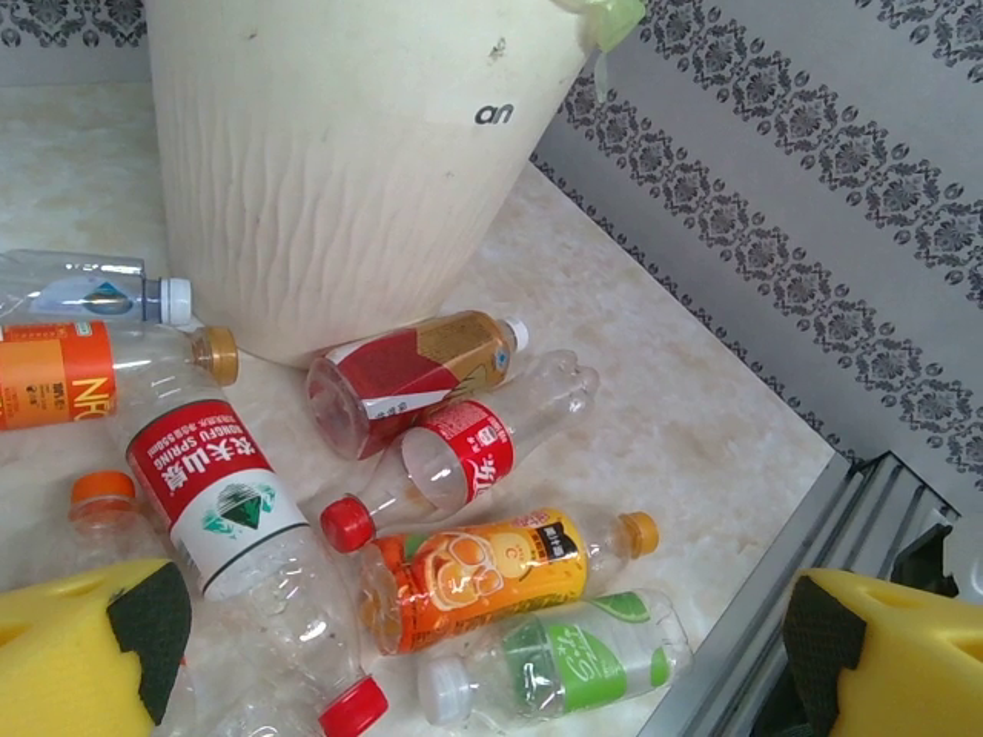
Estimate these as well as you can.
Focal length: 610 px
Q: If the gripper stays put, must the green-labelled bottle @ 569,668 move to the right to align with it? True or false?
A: false
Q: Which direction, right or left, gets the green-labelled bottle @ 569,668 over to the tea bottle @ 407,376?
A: left
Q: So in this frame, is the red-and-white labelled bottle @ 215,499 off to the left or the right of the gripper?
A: left
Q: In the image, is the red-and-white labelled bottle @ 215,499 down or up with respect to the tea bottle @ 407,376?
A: down
